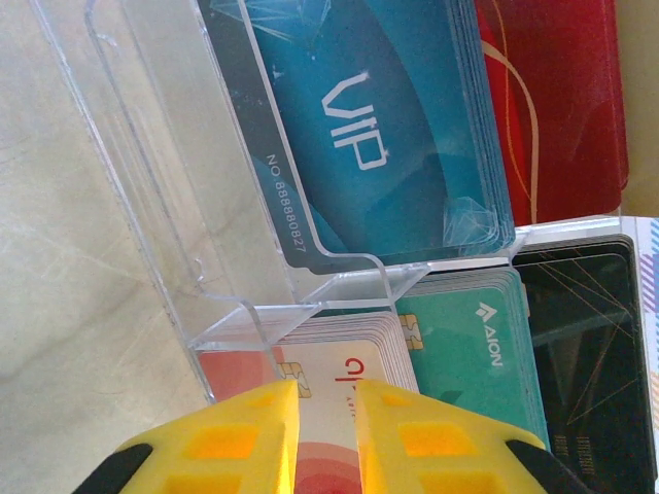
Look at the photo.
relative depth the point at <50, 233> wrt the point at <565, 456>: -26 mm
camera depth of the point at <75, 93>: 99 mm
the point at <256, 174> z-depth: 107 mm
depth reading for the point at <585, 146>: 94 mm
